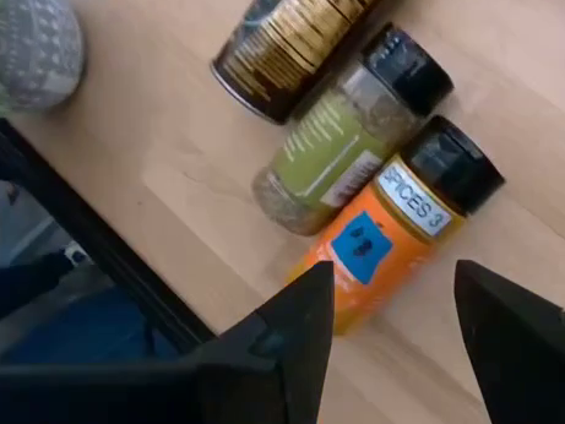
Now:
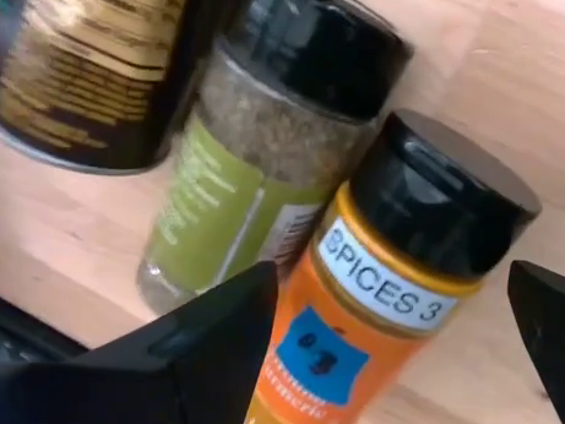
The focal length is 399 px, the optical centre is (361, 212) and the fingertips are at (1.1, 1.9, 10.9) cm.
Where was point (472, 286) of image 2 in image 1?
[461, 217]
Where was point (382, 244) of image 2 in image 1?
[419, 174]
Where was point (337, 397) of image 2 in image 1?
[364, 277]
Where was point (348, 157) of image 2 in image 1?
[405, 134]
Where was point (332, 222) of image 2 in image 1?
[389, 165]
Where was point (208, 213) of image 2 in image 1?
[322, 144]
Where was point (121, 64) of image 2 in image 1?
[301, 59]
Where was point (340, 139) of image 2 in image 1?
[405, 122]
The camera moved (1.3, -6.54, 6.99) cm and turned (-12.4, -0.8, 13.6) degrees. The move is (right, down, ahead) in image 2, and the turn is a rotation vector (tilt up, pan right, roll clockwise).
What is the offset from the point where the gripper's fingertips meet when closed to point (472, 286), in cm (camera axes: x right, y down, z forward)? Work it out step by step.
Same point in image 1: (461, 217)
Lens distortion: small
Corrected for the turn = (461, 217) rotated by (12.4, 0.8, -13.6) degrees = (458, 105)
Disparity in y = 105 - 286 = -181 px
Pixels from centre = 105 - 212 = -107 px
Depth = (focal length * move down - pixels from centre * move ahead) / disparity = (399 * (-6.54) - (-107) * 6.99) / (-181) = (-2609.46 - (-747.93)) / (-181) = -1861.53 / (-181) = 10.3 cm
Right of the camera = (x - centre x) * depth / focal length = (472 - 361) * 10.3 / 399 = 2.9 cm
Down from the camera = (y - centre y) * depth / focal length = (286 - 212) * 10.3 / 399 = 1.9 cm
Offset = (right, down, depth) - fingertips = (2.9, 1.9, 10.3) - (1.1, 1.9, 10.9) = (1.8, 0.0, -0.6) cm
Would the fingertips close on that exact spot? yes
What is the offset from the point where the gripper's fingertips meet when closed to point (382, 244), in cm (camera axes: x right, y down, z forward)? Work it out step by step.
Same point in image 1: (419, 174)
Lens distortion: small
Corrected for the turn = (419, 174) rotated by (12.4, 0.8, -13.6) degrees = (406, 70)
Disparity in y = 70 - 244 = -174 px
Pixels from centre = 70 - 212 = -142 px
Depth = (focal length * move down - pixels from centre * move ahead) / disparity = (399 * (-6.54) - (-142) * 6.99) / (-174) = (-2609.46 - (-992.58)) / (-174) = -1616.88 / (-174) = 9.3 cm
Right of the camera = (x - centre x) * depth / focal length = (382 - 361) * 9.3 / 399 = 0.5 cm
Down from the camera = (y - centre y) * depth / focal length = (244 - 212) * 9.3 / 399 = 0.7 cm
Offset = (right, down, depth) - fingertips = (0.5, 0.7, 9.3) - (1.1, 1.9, 10.9) = (-0.6, -1.2, -1.6) cm
Would the fingertips close on that exact spot? maybe
